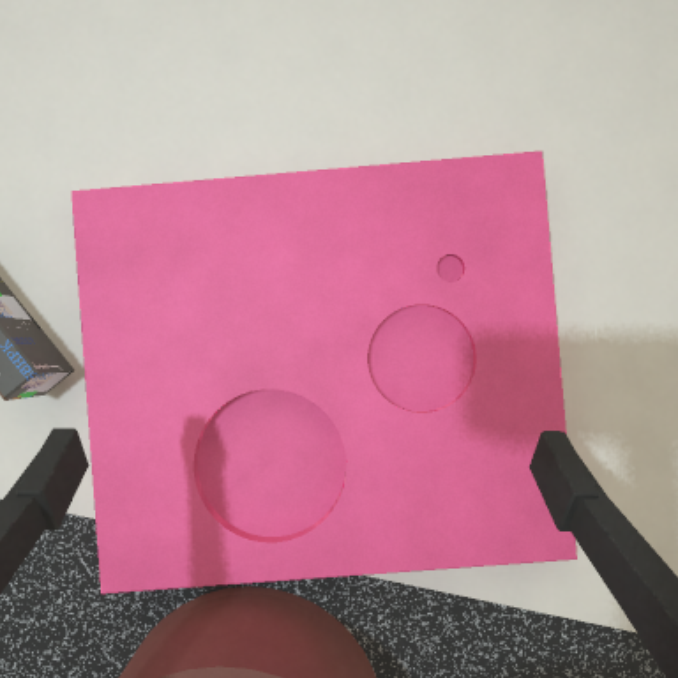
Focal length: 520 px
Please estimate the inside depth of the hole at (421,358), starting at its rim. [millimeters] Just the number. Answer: 4
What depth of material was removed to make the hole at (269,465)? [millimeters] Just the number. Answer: 6
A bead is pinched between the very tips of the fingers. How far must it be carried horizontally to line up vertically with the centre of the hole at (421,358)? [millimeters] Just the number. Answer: 42
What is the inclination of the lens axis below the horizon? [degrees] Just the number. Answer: 88
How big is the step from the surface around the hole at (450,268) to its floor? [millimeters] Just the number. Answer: 3
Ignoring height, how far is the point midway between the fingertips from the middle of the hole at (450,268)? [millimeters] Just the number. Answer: 69
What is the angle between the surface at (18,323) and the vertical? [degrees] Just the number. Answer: 0
